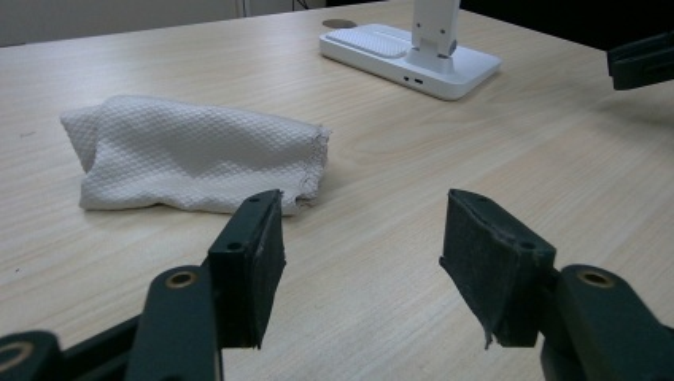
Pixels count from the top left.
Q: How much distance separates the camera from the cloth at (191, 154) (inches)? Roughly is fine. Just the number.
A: 8
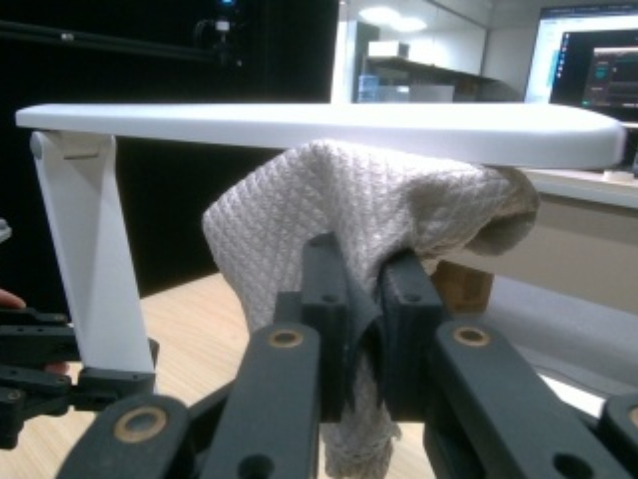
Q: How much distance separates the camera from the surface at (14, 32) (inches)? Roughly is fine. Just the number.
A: 38
